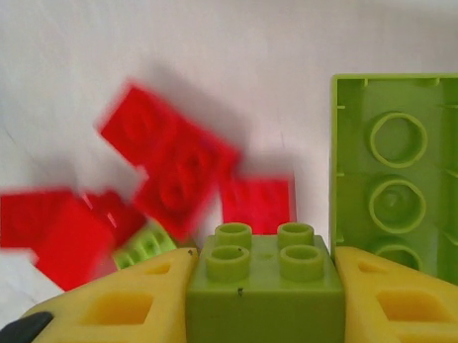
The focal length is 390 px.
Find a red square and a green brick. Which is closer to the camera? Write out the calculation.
Red square: at (77, 241), depth ≈ 18.2 cm
Green brick: at (264, 300), depth ≈ 7.2 cm
Comparison: 7.2 < 18.2
Closer to the camera: green brick
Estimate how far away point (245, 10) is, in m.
0.20
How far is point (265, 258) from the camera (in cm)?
8.6
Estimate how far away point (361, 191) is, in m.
0.10
